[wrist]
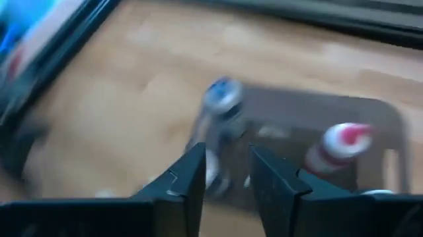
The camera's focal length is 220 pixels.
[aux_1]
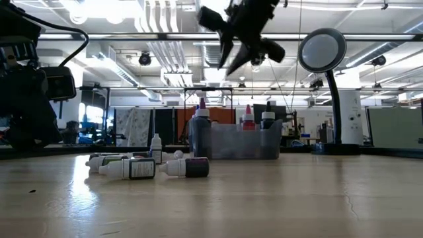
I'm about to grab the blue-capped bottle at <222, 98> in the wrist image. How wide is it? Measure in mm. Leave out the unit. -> 40
